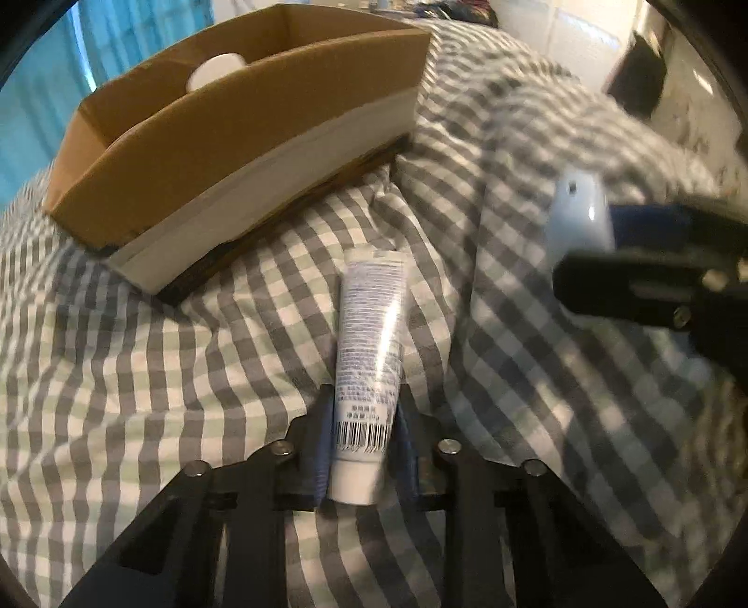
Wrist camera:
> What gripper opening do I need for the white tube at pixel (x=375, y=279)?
2.5cm
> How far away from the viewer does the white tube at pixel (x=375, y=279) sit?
12.9cm
